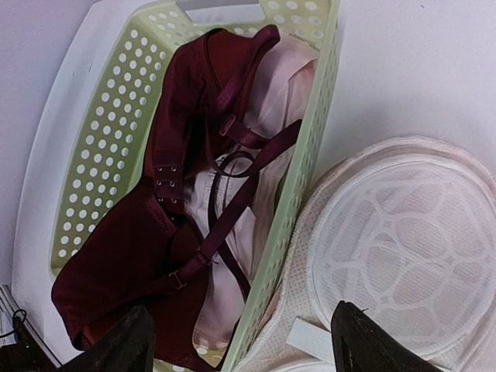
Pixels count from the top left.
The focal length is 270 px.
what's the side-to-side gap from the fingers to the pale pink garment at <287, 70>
3.2 cm to the right.
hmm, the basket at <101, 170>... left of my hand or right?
Left.
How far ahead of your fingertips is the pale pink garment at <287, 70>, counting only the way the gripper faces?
13.8 cm.
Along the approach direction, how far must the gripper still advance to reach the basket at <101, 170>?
16.6 cm.
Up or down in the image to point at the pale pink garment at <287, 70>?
Up.
